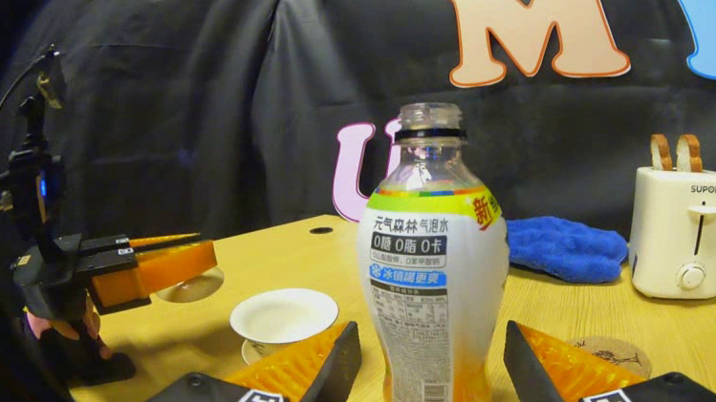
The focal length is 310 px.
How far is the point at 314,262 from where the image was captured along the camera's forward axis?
0.570 m

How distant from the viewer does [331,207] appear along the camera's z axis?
101.2cm

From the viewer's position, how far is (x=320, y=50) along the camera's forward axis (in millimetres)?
938

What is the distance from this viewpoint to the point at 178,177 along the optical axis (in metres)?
1.014

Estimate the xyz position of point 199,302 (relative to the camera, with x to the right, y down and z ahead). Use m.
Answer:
(-0.256, 0.171, 0.406)

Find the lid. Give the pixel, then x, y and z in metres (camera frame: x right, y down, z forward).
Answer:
[194,286], at (-0.156, 0.086, 0.244)

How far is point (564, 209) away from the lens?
0.547 m

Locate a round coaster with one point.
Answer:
(614,355)

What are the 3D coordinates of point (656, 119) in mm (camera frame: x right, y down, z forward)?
(554, -183, 356)

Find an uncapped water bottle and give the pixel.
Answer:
(434,292)

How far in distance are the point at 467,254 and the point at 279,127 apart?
1.035 metres

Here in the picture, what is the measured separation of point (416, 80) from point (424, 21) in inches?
7.29

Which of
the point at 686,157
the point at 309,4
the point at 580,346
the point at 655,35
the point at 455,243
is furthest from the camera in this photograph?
the point at 309,4

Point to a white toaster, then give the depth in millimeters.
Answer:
(685,230), 193 millimeters

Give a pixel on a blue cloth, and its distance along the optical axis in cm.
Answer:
[568,249], 37.3 cm

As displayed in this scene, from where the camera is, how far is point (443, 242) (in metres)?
0.106

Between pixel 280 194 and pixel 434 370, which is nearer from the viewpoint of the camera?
pixel 434 370

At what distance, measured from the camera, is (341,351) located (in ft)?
0.404

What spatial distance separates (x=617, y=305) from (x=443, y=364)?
32.0cm

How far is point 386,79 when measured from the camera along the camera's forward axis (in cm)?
79.3

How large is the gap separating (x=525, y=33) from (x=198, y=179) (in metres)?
1.133

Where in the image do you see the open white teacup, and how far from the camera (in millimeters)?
(285,314), 262 millimeters

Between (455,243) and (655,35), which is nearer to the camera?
(455,243)
